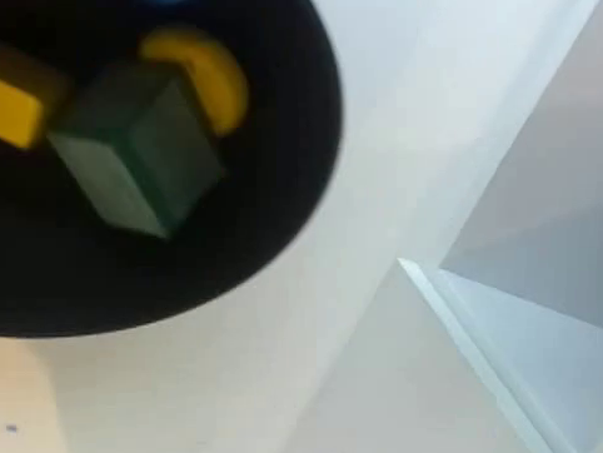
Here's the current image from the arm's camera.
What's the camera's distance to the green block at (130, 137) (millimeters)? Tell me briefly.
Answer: The distance from the camera to the green block at (130, 137) is 270 millimeters.
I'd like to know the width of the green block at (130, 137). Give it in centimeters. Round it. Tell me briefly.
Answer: For the green block at (130, 137), the width is 4 centimeters.
